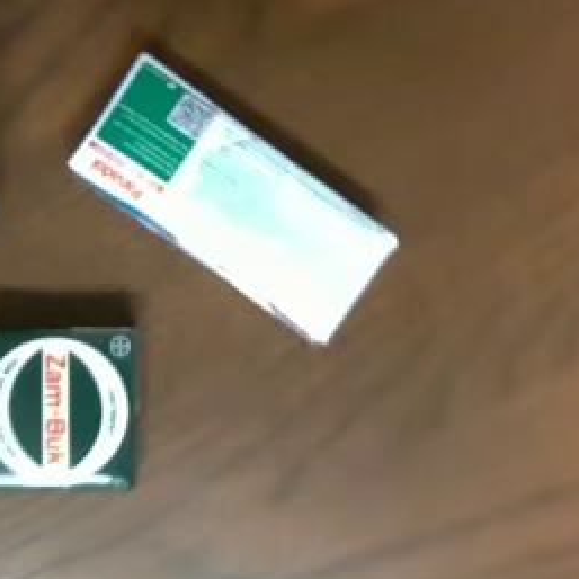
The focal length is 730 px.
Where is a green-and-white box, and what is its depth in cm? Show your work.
Pixel: (170, 156)
Edges: (106, 109), (359, 294)
Size in pixels = sqrt((359 - 106)**2 + (294 - 109)**2) = 313 px
Actual size ~ 11.8 cm
Depth = focal length * actual size / size in pixels = 730 * 11.8 / 313 = 27.5 cm
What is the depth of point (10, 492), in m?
0.31
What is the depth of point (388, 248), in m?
0.28
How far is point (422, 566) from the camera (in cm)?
32.2
